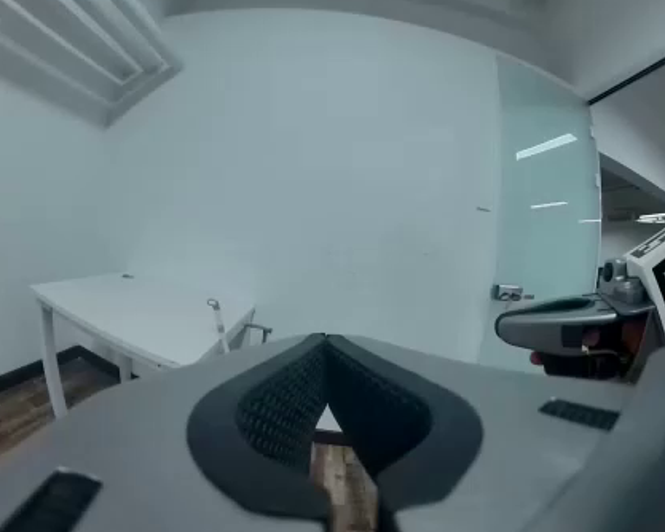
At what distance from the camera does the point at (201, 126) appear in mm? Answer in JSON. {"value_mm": 1064}
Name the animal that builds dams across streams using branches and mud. The beaver
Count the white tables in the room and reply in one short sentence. There is one white table.
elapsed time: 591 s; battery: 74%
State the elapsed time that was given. 591 s
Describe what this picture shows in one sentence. A wide-angle view past dark gripper jaws shows a room with white walls, a white table on the left, a frosted glass door and another handheld device on the right.
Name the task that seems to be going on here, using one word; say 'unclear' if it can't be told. Unclear
